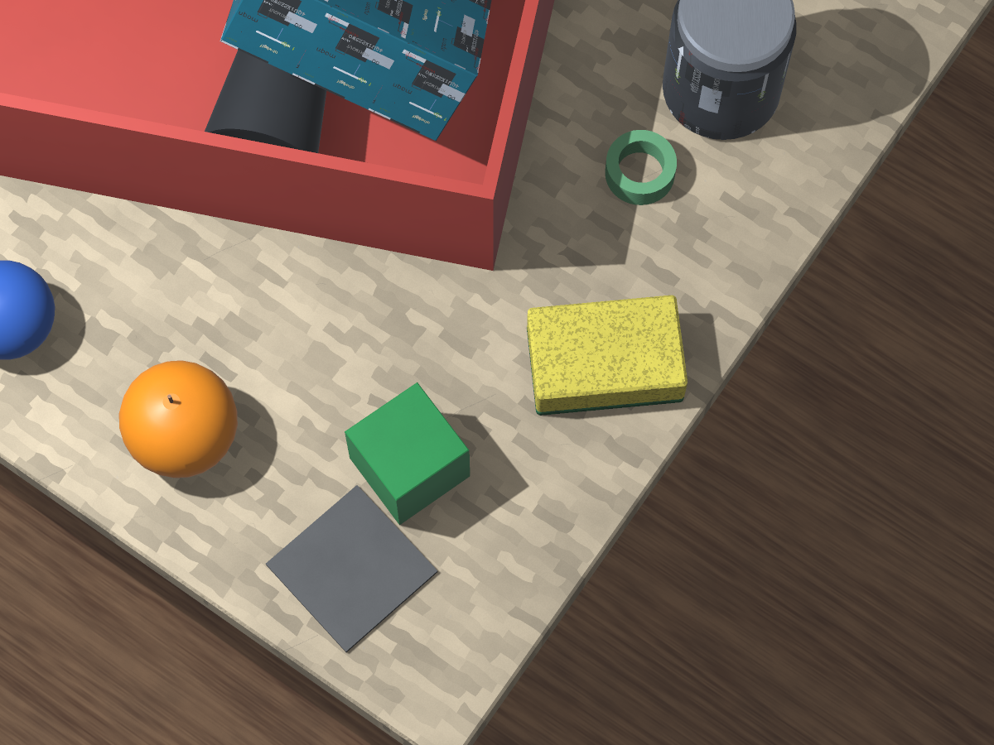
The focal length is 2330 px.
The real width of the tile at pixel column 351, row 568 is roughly 0.08 m.
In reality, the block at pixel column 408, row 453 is 0.07 m wide.
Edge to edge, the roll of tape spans 0.05 m.
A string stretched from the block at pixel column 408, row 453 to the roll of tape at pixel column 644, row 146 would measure 0.29 m.
